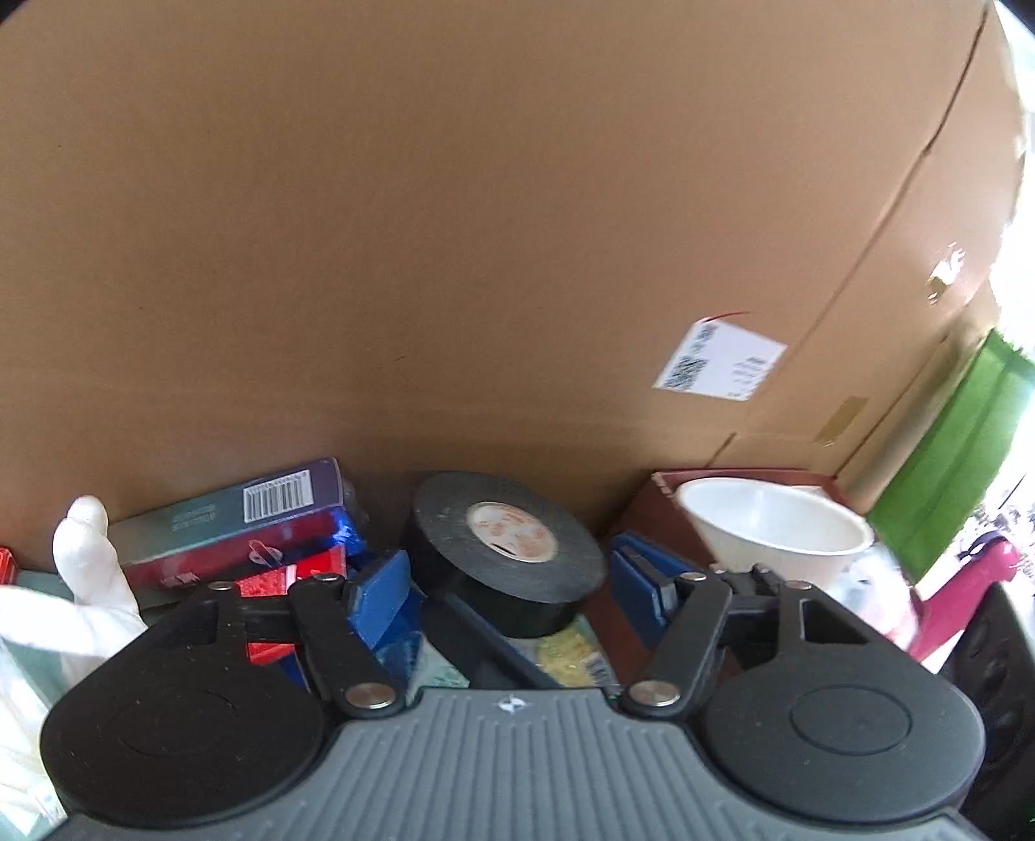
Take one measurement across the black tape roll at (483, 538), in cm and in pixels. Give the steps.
Real size ≈ 6.6 cm
Edge pixels: (413, 505), (584, 598)
Apparent size = √((584 − 413)² + (598 − 505)²) = 195 px
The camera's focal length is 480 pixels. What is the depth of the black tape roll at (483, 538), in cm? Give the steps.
Distance = focal length × real size / apparent size = 480 × 6.6 / 195 = 16.2 cm
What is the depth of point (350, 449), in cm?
16.6
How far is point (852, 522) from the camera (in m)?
0.21
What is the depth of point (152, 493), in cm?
14.2
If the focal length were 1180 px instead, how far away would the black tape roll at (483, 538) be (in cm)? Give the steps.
Distance = focal length × real size / apparent size = 1180 × 6.6 / 195 = 39.9 cm
